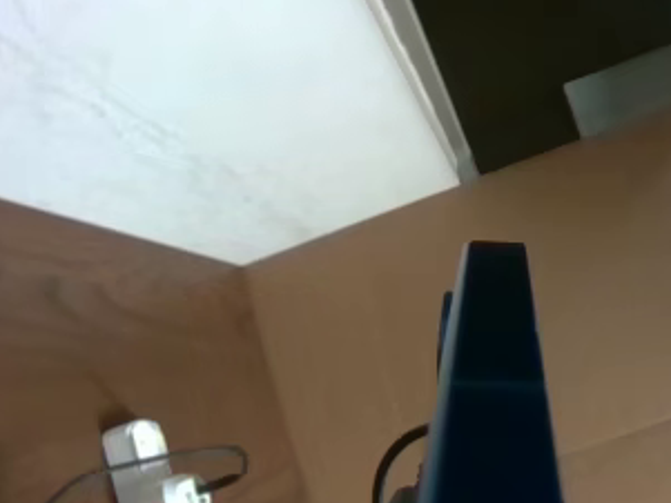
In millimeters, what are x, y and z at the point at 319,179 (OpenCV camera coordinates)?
(-13, -82, 847)

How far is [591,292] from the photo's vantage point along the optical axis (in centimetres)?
94.7

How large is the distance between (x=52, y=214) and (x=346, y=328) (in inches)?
17.75

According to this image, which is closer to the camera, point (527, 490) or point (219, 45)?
point (527, 490)

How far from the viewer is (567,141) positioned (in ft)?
3.257

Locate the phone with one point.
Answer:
[491, 459]

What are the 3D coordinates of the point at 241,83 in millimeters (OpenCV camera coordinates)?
(-68, -128, 579)

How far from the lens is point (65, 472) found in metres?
0.623

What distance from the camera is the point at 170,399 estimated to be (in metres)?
0.811

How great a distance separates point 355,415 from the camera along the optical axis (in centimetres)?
104.3

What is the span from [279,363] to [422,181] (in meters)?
0.346

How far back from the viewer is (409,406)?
1.017 metres

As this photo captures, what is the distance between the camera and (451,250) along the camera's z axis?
3.366 ft

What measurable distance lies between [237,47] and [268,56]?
0.101 ft

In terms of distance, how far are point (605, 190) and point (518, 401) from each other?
0.953 meters

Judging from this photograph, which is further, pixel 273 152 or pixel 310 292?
pixel 310 292

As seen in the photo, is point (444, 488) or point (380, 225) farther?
point (380, 225)

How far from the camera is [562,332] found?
0.955 meters
